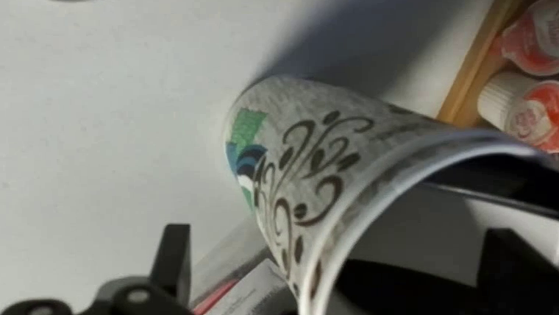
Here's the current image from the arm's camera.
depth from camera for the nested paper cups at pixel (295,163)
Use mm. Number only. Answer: 176
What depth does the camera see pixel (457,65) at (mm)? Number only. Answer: 286
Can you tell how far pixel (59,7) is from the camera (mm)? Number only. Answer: 198
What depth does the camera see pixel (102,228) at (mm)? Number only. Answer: 247
